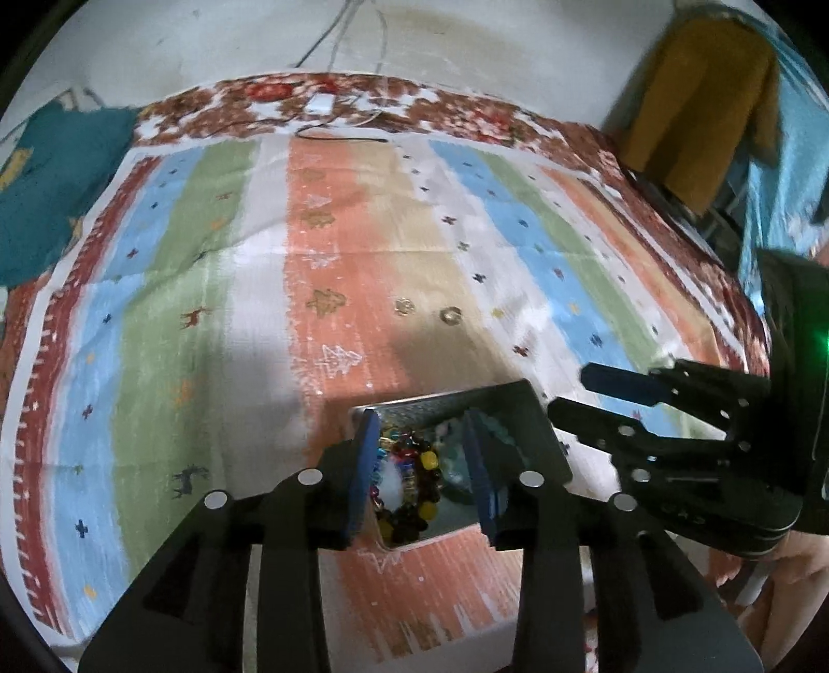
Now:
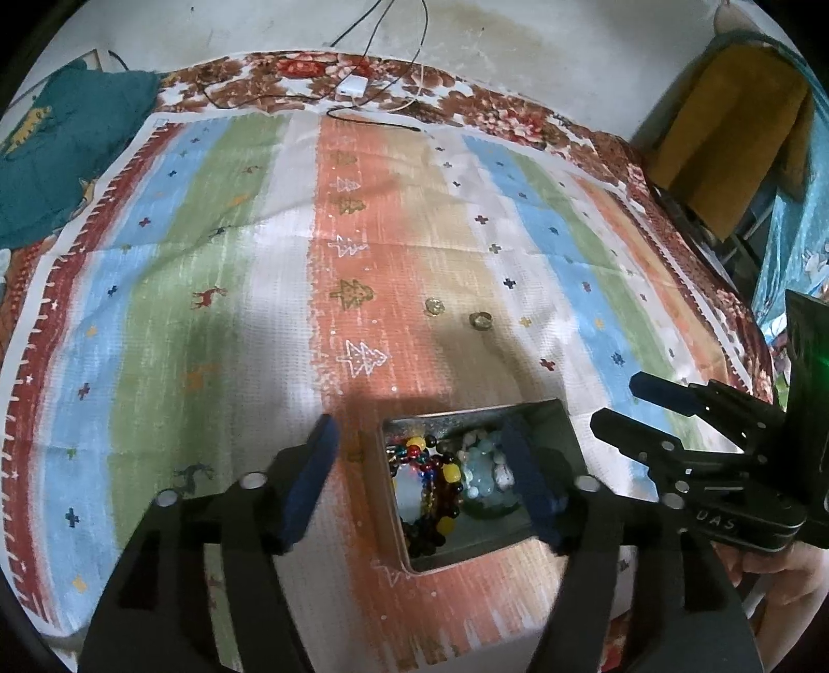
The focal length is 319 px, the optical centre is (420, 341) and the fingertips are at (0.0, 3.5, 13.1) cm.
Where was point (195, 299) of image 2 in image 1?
[183, 320]
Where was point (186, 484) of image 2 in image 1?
[183, 487]
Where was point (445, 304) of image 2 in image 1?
[416, 303]
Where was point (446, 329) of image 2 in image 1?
[417, 326]
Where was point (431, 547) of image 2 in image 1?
[414, 532]
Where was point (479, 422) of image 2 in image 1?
[450, 410]
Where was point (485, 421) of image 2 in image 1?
[454, 406]
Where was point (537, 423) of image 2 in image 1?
[512, 407]
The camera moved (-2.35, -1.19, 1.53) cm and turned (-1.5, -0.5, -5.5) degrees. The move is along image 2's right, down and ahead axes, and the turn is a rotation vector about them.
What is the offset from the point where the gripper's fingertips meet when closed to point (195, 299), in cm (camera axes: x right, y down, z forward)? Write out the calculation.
In image 1: (183, 320)
Lens distortion: too large to triangulate
Depth ≈ 24.0 cm
Right of the camera ≈ -20.8 cm
Down from the camera ≈ -3.9 cm
From the fingertips = (right, down, depth) - fingertips = (-20.8, -3.9, 24.0) - (0.0, 3.5, 13.1) = (-20.8, -7.4, 10.9) cm
Between the fingers? no
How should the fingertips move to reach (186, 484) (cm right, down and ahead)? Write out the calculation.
In image 1: (183, 487)
Lens distortion: too large to triangulate
Depth ≈ 16.0 cm
Right of the camera ≈ -16.2 cm
Down from the camera ≈ 9.9 cm
From the fingertips = (right, down, depth) - fingertips = (-16.2, 9.9, 16.0) - (0.0, 3.5, 13.1) = (-16.2, 6.4, 2.9) cm
Between the fingers? no
